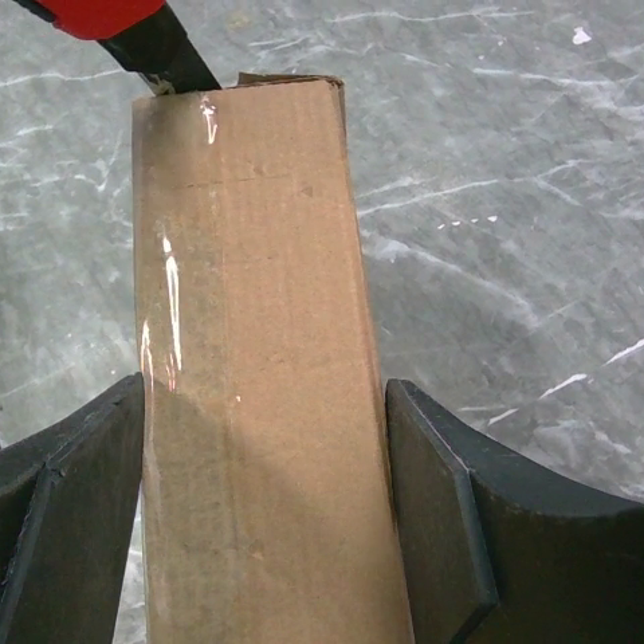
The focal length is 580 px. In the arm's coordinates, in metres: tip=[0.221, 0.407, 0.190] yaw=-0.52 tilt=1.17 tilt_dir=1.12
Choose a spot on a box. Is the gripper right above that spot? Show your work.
Box: at (274, 566)
Going straight down, the gripper lands at: (272, 392)
Gap right in the image ≈ 0.002 m
Gap up in the image ≈ -0.042 m
Image right, in the arm's axes = (cos(yaw), sin(yaw)) = (cos(-0.52), sin(-0.52)) = (0.868, -0.497)
Image up, in the arm's axes = (-sin(yaw), cos(yaw)) = (0.497, 0.868)
Move = gap right * image right + gap up * image up = 0.002 * (0.868, -0.497) + (-0.042) * (0.497, 0.868) = (-0.019, -0.037) m
Target = tip + move = (0.221, 0.407) + (-0.019, -0.037) = (0.202, 0.370) m
Length of the move = sqrt((-0.019)^2 + (-0.037)^2) = 0.042 m
Lined up (within 0.02 m)? 0.042 >= 0.02, so no
